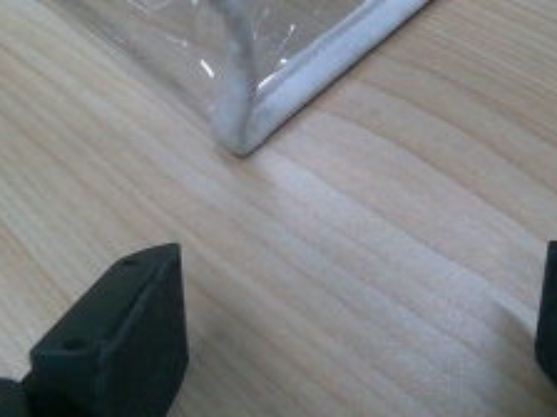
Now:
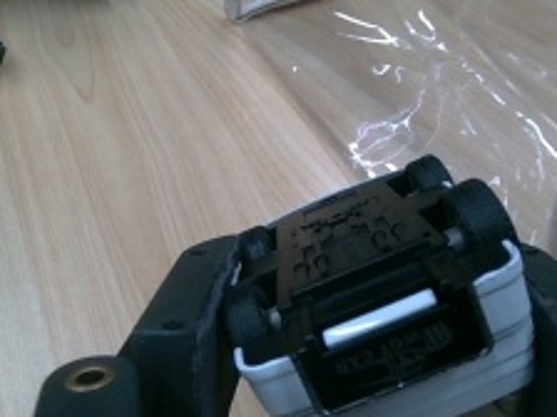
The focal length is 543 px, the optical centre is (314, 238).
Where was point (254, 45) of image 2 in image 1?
out of view
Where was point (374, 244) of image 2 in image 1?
moved
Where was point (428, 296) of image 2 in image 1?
moved
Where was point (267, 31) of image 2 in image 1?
out of view
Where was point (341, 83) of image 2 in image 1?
out of view
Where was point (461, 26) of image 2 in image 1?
out of view
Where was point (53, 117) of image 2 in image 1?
out of view
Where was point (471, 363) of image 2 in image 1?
moved
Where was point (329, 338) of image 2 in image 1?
moved
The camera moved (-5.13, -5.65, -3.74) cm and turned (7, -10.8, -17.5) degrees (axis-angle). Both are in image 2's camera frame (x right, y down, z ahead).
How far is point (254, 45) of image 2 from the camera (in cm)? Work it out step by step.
Same point in image 1: out of view, so can't triangulate
Estimated depth ≈ 28.7 cm
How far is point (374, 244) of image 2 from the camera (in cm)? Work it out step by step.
Same point in image 1: it moved, so can't triangulate
Estimated depth ≈ 8.1 cm
